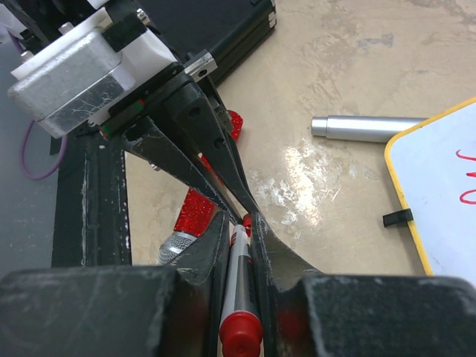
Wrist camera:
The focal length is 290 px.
An instruction says 'move ___ from the silver pen-like tube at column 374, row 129 to reach the writing' in the camera's view. Which word would make it wrong, left or right?
[A] left [B] right
[A]
If you tore the picture into two strips with a vertical tear separating the silver pen-like tube from the writing, which strip would the writing be on, the right or left strip?
[A] left [B] right
[B]
